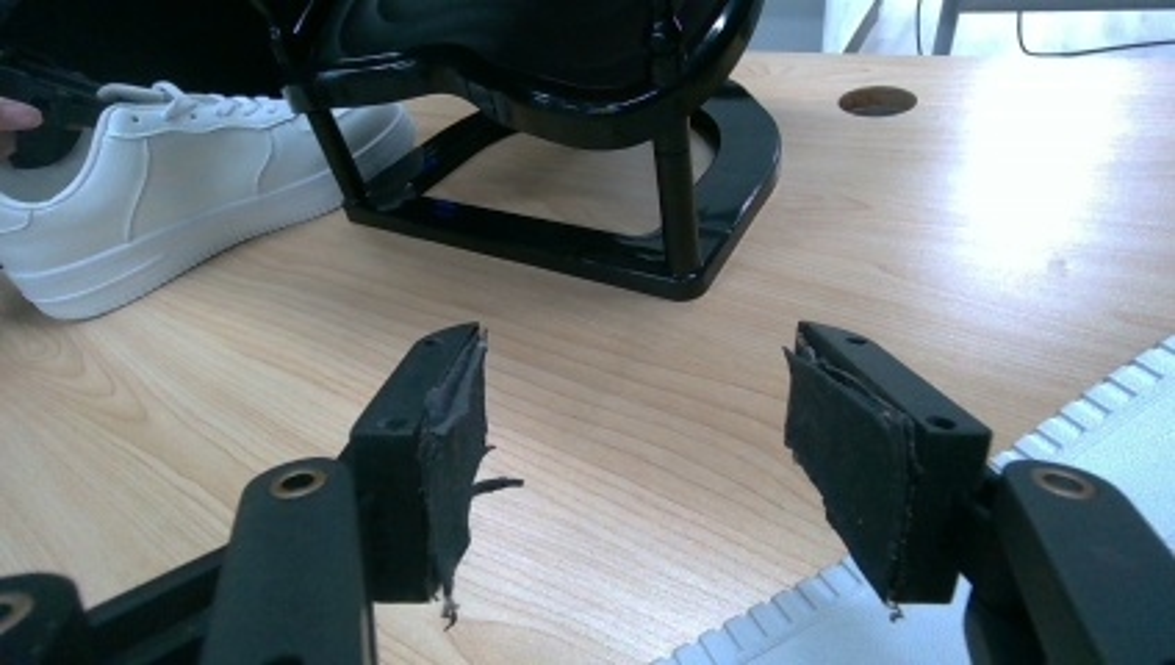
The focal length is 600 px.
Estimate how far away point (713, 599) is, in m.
0.194
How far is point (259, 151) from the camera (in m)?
0.397
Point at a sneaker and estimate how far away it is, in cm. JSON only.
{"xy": [192, 173], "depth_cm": 38.0}
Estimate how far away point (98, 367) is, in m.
0.349
